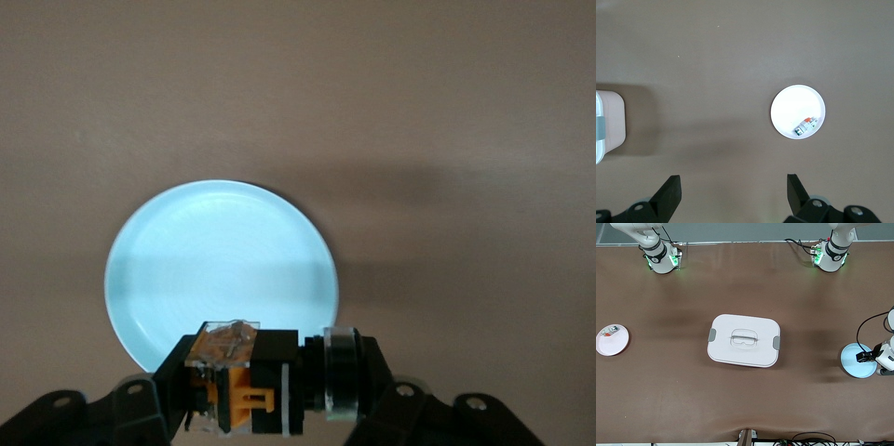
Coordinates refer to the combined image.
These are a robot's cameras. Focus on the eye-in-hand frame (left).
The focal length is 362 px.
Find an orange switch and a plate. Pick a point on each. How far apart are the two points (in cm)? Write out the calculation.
Orange switch: pixel (244, 381), depth ≈ 12.7 cm
Plate: pixel (219, 259), depth ≈ 29.7 cm
Offset in the image plane ≈ 5.5 cm
Depth offset = 29.7 − 12.7 = 17.0 cm
Total distance = √(offset in the image plane² + depth offset²) = √(5.5² + 17.0²) = 17.9 cm
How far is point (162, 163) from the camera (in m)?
0.290
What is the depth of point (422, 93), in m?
0.286
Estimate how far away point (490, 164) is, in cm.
29.7
